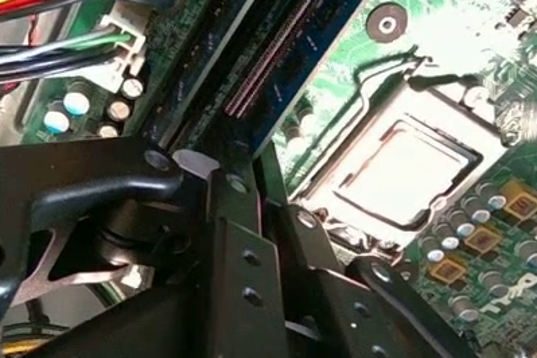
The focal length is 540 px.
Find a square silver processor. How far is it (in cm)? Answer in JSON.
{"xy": [419, 151], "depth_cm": 17.4}
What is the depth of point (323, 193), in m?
0.185
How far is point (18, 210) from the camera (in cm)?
8.3
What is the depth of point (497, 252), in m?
0.206
